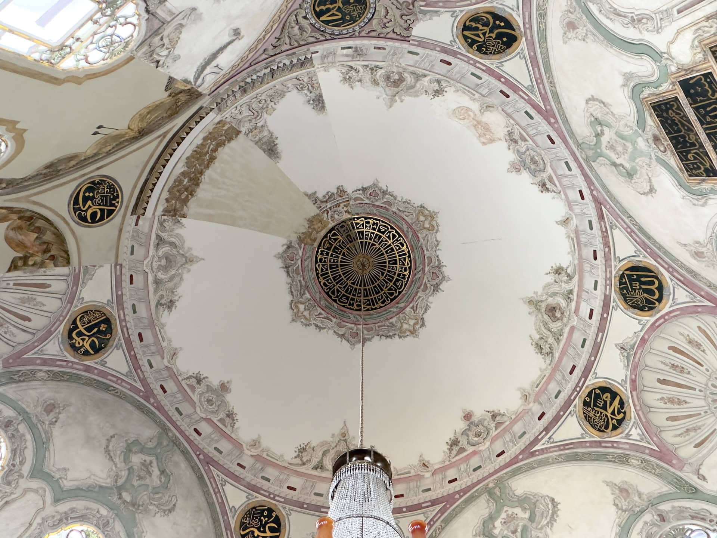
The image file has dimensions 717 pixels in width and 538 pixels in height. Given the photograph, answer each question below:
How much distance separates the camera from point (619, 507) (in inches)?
390

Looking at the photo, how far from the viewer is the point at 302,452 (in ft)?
37.6

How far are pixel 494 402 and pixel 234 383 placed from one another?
4312 mm

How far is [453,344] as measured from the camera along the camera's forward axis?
11.8m

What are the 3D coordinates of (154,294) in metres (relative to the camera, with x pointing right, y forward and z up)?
(-3.13, 10.59, -0.39)

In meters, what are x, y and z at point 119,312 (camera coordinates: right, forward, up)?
(-3.54, 10.21, -0.64)

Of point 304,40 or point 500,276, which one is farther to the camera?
point 500,276

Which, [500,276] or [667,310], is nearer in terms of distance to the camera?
[667,310]

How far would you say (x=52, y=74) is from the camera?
7.43m

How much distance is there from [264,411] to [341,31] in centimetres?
622

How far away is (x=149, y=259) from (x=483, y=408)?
5.84 meters

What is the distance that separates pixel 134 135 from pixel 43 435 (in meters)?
4.36

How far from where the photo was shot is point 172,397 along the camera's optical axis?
1073 centimetres

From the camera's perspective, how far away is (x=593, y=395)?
1032 cm

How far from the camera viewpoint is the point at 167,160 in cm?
972

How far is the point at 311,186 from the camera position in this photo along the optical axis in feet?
37.0

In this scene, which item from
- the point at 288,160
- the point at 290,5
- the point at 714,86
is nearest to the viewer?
the point at 714,86

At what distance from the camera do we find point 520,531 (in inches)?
410

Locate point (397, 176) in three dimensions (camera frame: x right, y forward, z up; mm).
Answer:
(654, 11438, 1535)

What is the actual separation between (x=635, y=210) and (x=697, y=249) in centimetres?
94

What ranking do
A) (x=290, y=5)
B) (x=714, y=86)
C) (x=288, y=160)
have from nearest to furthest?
1. (x=714, y=86)
2. (x=290, y=5)
3. (x=288, y=160)

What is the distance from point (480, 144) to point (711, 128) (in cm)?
356

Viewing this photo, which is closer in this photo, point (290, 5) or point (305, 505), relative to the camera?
point (290, 5)
